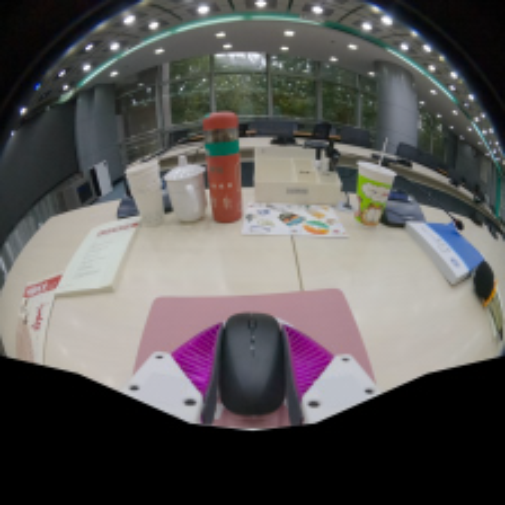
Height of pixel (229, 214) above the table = 2.1 centimeters
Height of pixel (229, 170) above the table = 10.9 centimeters
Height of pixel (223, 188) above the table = 7.6 centimeters
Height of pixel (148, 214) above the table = 3.0 centimeters
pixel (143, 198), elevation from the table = 7.1 centimeters
